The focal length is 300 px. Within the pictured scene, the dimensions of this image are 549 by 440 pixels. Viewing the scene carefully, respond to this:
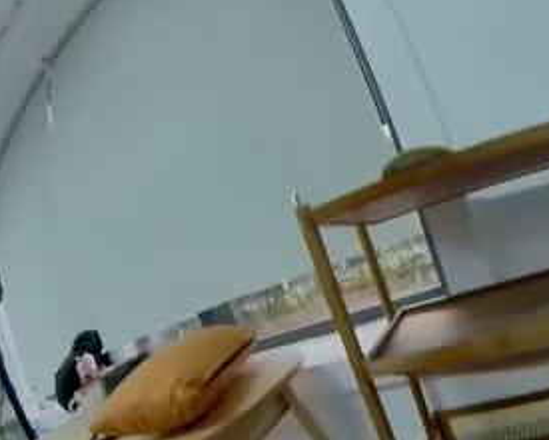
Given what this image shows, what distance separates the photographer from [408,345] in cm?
37.6

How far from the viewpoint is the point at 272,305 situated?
1.11 metres

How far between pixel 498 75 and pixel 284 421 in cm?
101.5

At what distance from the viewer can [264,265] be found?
1043 millimetres

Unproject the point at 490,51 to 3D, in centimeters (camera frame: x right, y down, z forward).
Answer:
(42.0, -40.0, 53.6)

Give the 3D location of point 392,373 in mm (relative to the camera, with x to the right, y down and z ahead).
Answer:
(134, 180, 308)

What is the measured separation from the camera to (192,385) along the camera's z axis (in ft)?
1.22

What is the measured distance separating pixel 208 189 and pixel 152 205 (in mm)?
317

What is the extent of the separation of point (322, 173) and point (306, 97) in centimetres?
25.0

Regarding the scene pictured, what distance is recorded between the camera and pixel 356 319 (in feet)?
3.06

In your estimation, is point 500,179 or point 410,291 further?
point 410,291

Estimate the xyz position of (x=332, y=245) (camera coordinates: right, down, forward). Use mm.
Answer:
(173, 73, 923)

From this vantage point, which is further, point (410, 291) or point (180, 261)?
point (180, 261)

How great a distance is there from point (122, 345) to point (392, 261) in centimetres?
145.5

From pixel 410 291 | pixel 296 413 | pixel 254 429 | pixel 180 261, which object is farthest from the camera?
pixel 180 261

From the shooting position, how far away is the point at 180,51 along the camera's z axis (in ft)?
4.18

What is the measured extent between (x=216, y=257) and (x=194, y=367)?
74.1cm

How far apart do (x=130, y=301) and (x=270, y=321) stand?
0.76m

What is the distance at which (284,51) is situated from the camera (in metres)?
1.02

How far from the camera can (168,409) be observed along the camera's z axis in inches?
14.16

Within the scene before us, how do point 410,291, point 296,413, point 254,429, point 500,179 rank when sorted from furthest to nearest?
point 410,291 → point 296,413 → point 254,429 → point 500,179

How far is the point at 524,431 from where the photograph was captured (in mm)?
393

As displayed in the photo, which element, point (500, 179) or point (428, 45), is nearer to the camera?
point (500, 179)
